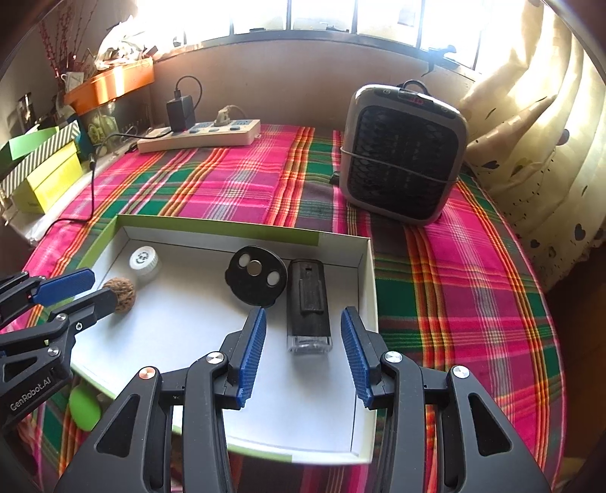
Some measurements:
Please tell me whether the grey fan heater @ (401, 151) or the brown walnut @ (123, 294) is farther from the camera.

The grey fan heater.

camera-to-surface at (489, 197) minus camera-to-small white jar @ (144, 261) (millimetres)?

About 150 millimeters.

What is the Euclidean distance between the grey fan heater @ (401, 151) and the surface at (247, 201) (millimetres)?

About 166 millimeters.

Tell me the distance from the viewpoint to the surface at (326, 94). (Unit: millimetres)

About 414 millimeters.

